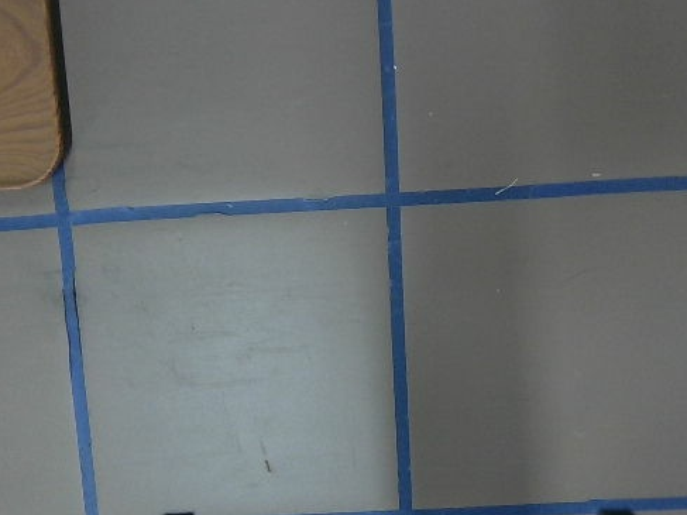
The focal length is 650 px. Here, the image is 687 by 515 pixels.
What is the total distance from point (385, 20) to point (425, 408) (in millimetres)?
280

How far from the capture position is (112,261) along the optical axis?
1.570ft

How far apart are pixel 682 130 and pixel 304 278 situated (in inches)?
11.32

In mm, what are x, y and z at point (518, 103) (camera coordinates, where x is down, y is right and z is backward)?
(-108, 123, -465)

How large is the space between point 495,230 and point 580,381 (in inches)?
5.05

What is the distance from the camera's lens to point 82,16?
0.468m

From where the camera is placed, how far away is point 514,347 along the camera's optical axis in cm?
47.6

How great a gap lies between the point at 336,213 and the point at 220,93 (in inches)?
4.64

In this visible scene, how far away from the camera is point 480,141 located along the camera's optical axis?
0.467 m

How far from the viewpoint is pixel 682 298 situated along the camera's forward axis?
47.1cm

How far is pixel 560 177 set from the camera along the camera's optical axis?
468mm

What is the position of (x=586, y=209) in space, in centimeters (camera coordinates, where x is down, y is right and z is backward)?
(-3.4, 17.3, -46.9)

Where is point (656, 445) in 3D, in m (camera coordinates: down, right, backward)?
(0.139, 0.232, -0.477)

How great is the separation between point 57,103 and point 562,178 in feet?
1.188

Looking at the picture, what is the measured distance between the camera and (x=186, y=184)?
1.554 ft

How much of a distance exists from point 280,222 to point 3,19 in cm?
24.1

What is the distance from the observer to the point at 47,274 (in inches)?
18.90

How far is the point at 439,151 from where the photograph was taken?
46.8 centimetres
